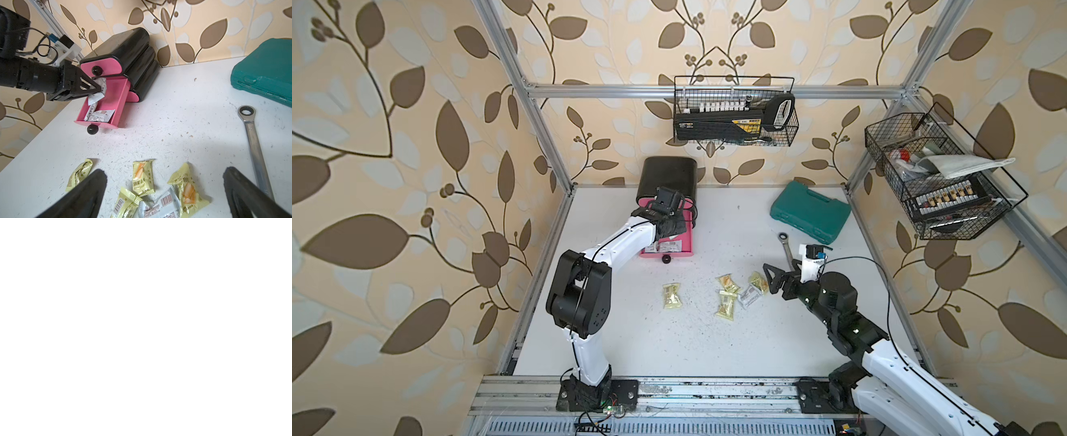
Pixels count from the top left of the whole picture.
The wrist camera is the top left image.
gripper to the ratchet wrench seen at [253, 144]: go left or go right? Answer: right
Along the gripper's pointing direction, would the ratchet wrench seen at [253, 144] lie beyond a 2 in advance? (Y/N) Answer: Y
